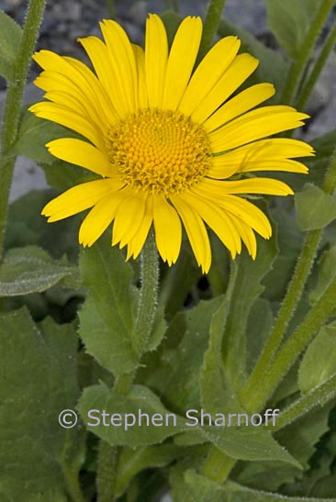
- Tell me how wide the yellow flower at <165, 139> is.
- The yellow flower at <165, 139>: about 2 inches.
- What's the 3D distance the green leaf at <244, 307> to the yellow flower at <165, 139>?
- Approximately 2 inches.
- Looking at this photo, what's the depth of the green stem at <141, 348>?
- Approximately 10 inches.
